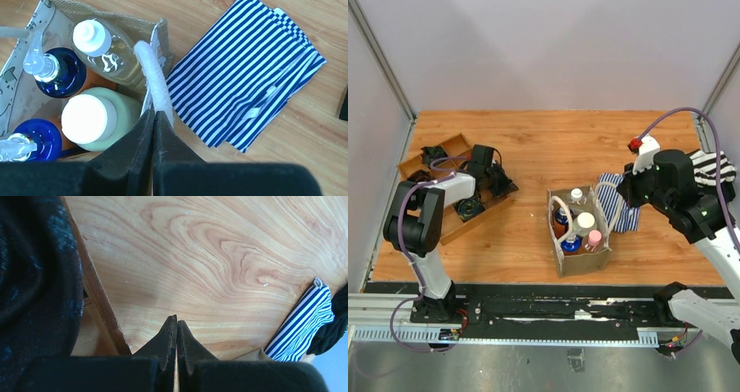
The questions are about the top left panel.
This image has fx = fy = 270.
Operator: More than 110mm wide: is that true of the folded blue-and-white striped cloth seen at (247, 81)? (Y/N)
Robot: Y
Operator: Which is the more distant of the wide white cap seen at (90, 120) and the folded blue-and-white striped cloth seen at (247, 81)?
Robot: the folded blue-and-white striped cloth
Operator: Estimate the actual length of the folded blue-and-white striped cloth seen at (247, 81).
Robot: 218mm
